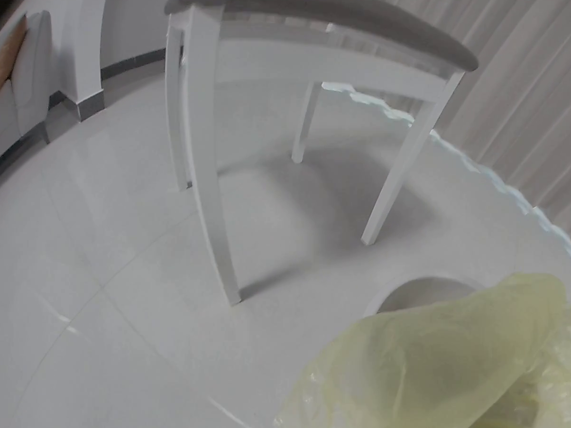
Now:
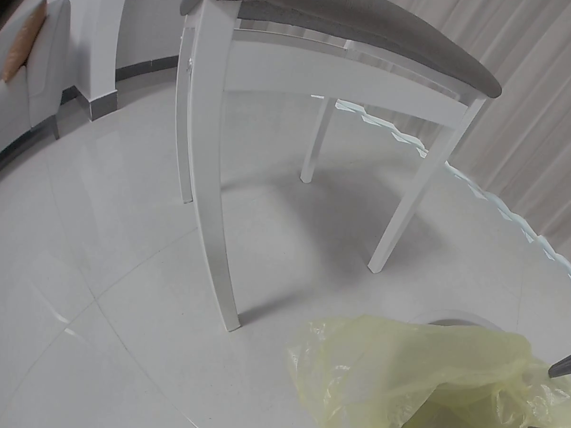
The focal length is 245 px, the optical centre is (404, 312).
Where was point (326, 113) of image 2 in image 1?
[312, 95]
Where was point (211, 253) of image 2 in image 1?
[213, 230]
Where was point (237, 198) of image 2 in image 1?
[232, 183]
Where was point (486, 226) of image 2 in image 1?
[479, 198]
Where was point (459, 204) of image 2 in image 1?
[451, 178]
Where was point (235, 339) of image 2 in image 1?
[238, 312]
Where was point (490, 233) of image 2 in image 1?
[483, 205]
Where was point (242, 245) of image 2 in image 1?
[239, 226]
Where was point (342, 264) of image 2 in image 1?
[337, 238]
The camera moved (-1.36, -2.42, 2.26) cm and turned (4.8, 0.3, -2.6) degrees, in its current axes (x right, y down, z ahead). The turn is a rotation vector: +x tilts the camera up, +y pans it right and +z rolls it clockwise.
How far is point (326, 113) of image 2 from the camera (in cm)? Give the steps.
In image 1: (312, 95)
Lens distortion: too large to triangulate
Depth by eye ≈ 48.4 cm
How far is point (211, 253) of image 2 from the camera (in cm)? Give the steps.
In image 1: (213, 230)
Lens distortion: too large to triangulate
Depth by eye ≈ 22.7 cm
